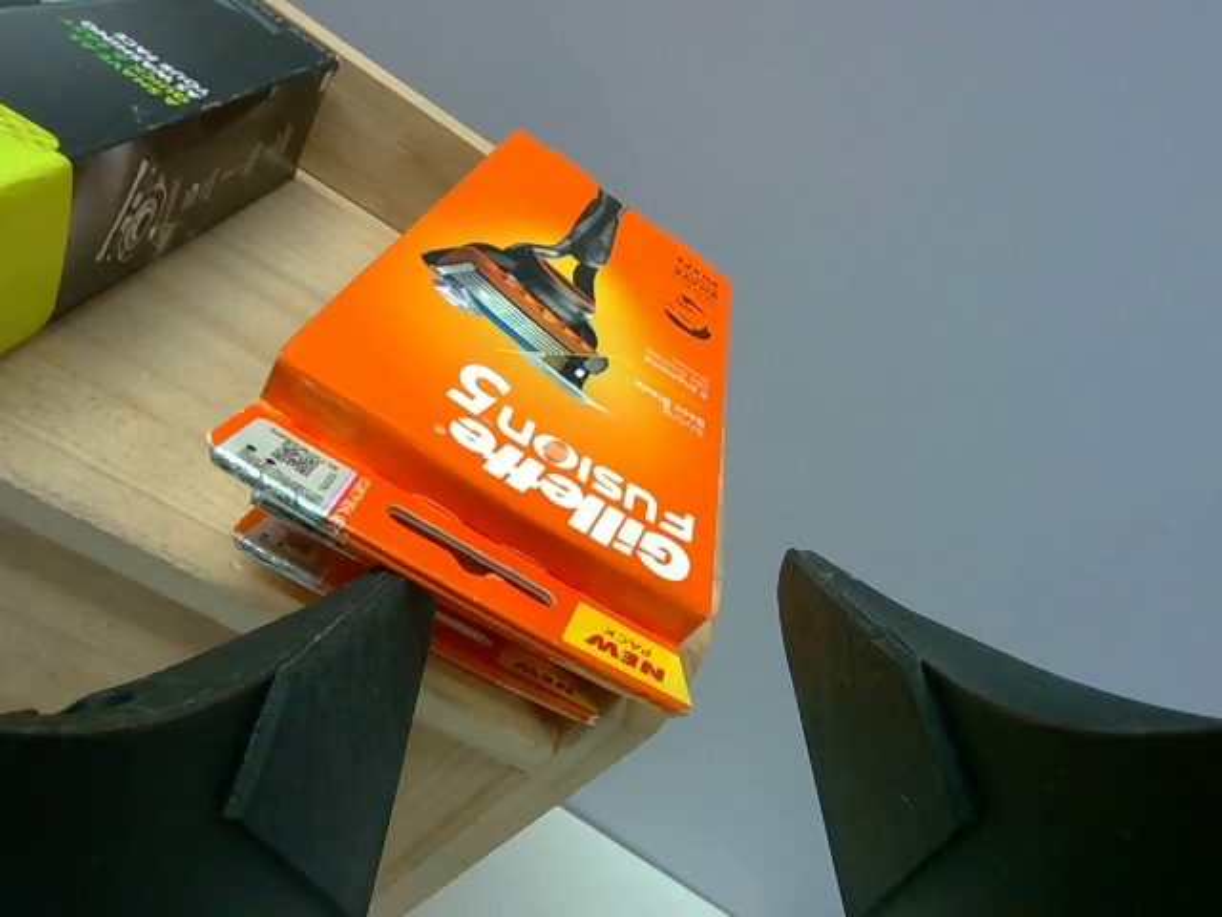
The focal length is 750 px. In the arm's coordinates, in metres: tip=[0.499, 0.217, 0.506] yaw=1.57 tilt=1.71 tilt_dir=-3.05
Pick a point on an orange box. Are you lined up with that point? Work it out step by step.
Orange box: at (493, 415)
Spot straight below the gripper: (581, 562)
Error right in the image ≈ -0.025 m
Error up in the image ≈ 0.027 m
Image right, in the arm's axes = (cos(yaw), sin(yaw)) = (cos(1.57), sin(1.57)) = (0.001, 1.000)
Image up, in the arm's axes = (-sin(yaw), cos(yaw)) = (-1.000, 0.001)
Move = error right · image right + error up · image up = -0.025 · (0.001, 1.000) + 0.027 · (-1.000, 0.001) = (-0.027, -0.025) m
Target = tip + move = (0.499, 0.217) + (-0.027, -0.025) = (0.472, 0.192) m
Distance to move = √((-0.027)² + (-0.025)²) = 0.037 m
Lined up (within 0.02 m)? 0.037 ≥ 0.02, so no
